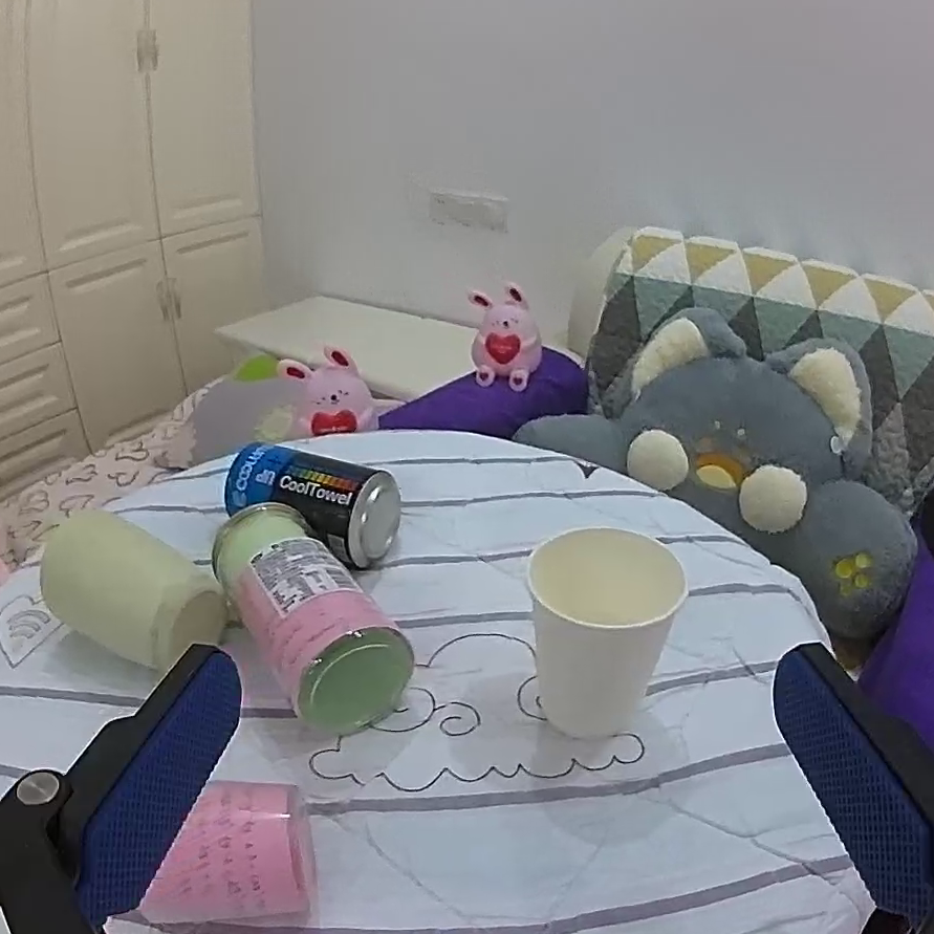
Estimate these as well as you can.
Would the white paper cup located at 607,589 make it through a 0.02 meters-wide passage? no
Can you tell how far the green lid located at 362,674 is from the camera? 29 centimeters
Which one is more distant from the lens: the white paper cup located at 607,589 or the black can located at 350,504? the black can
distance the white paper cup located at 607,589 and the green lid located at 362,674 13 centimeters
